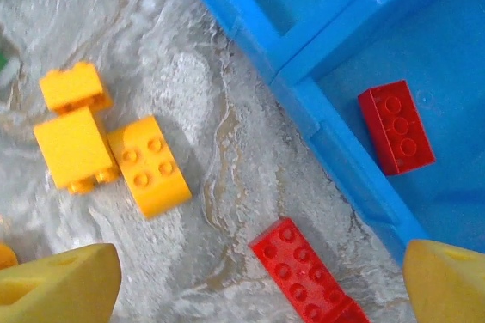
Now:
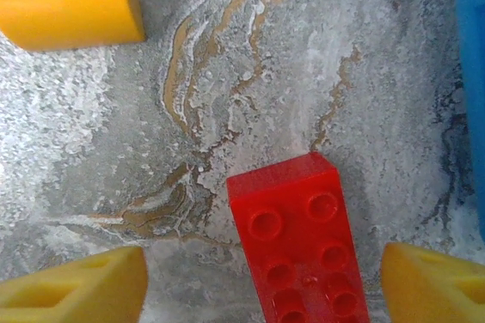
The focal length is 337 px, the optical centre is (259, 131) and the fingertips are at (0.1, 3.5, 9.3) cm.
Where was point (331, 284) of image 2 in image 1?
[311, 272]
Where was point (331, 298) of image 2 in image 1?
[313, 277]
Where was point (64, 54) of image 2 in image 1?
[161, 216]
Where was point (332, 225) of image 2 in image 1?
[298, 242]
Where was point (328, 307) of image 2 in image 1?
[316, 284]
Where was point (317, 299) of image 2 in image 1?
[309, 281]
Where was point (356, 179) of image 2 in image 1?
[306, 222]
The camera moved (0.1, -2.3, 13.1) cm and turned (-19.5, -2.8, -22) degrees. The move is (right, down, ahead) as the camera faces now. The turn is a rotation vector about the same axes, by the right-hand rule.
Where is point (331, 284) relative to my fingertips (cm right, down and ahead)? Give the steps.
Same point in image 1: (311, 272)
Lens distortion: small
With the camera's turn undone = (311, 272) rotated by (19.5, 2.8, 22) degrees = (291, 164)
Shift in y = 164 - 284 = -120 px
Pixels from centre = 164 - 131 = 33 px
Depth = (focal length * move down - pixels from centre * move ahead) / shift = (337 * (-2.3) - 33 * 13.1) / (-120) = (-775.1 - 432.3) / (-120) = -1207.4 / (-120) = 10.1 cm
Right of the camera = (x - centre x) * depth / focal length = (331 - 259) * 10.1 / 337 = 2.2 cm
Down from the camera = (y - centre y) * depth / focal length = (284 - 131) * 10.1 / 337 = 4.6 cm
Offset = (right, down, depth) - fingertips = (2.2, 4.6, 10.1) - (0.1, 3.5, 9.3) = (2.1, 1.1, 0.8) cm
Between the fingers? maybe
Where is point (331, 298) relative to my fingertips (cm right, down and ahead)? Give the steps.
Same point in image 1: (313, 277)
Lens distortion: small
With the camera's turn undone = (313, 277) rotated by (19.5, 2.8, 22) degrees = (291, 169)
Shift in y = 169 - 298 = -129 px
Pixels from centre = 169 - 131 = 38 px
Depth = (focal length * move down - pixels from centre * move ahead) / shift = (337 * (-2.3) - 38 * 13.1) / (-129) = (-775.1 - 497.8) / (-129) = -1272.9 / (-129) = 9.9 cm
Right of the camera = (x - centre x) * depth / focal length = (331 - 259) * 9.9 / 337 = 2.1 cm
Down from the camera = (y - centre y) * depth / focal length = (298 - 131) * 9.9 / 337 = 4.9 cm
Offset = (right, down, depth) - fingertips = (2.1, 4.9, 9.9) - (0.1, 3.5, 9.3) = (2.0, 1.4, 0.6) cm
Between the fingers? maybe
